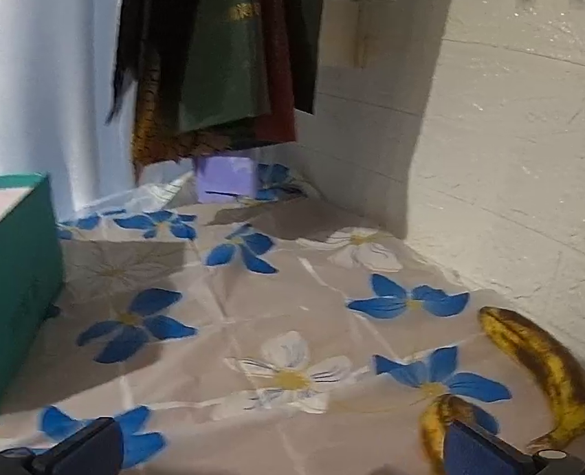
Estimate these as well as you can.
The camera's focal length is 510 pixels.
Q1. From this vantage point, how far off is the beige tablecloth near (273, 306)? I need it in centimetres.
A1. 42 centimetres

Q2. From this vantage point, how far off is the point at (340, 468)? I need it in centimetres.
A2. 26 centimetres

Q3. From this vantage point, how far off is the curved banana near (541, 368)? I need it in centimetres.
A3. 33 centimetres

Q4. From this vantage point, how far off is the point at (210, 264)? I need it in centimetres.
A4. 48 centimetres

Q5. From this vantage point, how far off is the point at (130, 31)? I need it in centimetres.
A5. 37 centimetres

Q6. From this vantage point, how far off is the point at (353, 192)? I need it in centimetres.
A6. 61 centimetres

